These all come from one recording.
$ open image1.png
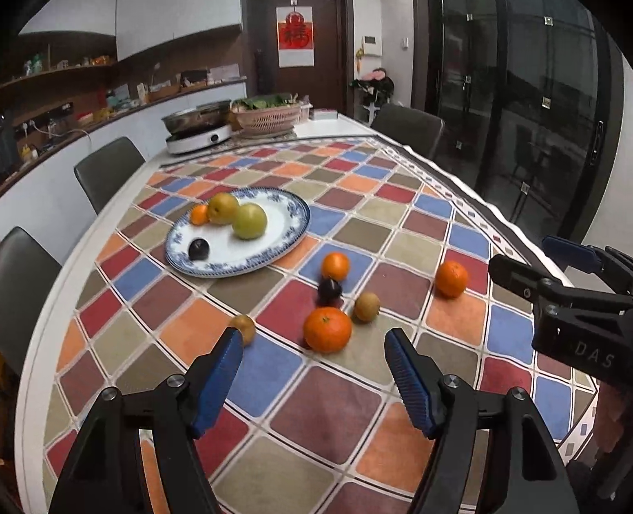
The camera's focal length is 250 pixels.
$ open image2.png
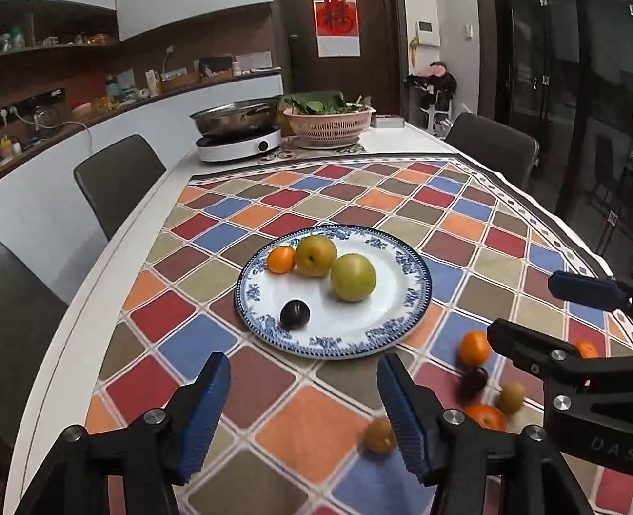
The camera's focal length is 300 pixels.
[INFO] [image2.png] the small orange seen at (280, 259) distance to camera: 35 cm
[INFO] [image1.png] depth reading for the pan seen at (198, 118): 65 cm
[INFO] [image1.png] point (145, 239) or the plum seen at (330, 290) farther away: point (145, 239)
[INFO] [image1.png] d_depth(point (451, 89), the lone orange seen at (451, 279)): 107 cm
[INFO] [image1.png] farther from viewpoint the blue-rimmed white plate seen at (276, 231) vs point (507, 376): the blue-rimmed white plate seen at (276, 231)
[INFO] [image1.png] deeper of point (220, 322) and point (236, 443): point (220, 322)
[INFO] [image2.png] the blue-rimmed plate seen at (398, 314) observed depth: 29 cm
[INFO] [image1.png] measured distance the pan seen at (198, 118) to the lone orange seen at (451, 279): 81 cm
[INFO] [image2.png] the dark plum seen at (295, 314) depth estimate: 28 cm
